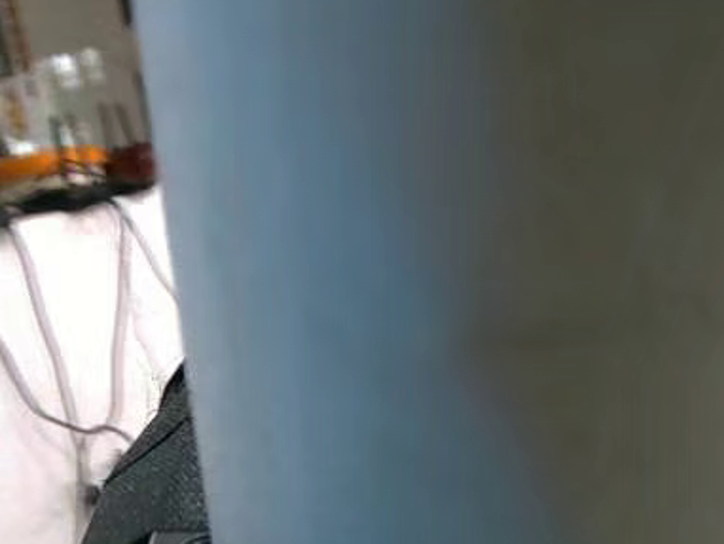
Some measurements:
Find the depth of the surface at (615, 103). (in millimetres) A rough figure will do.
Answer: About 45 mm from the camera.
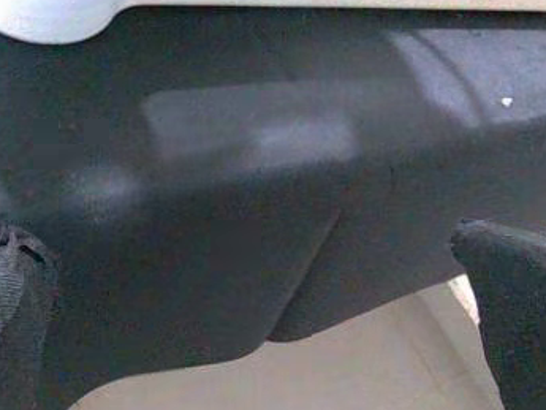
Find the depth of the surface at (540, 263). (in millimetres) A rough figure will do.
Answer: About 89 mm from the camera.
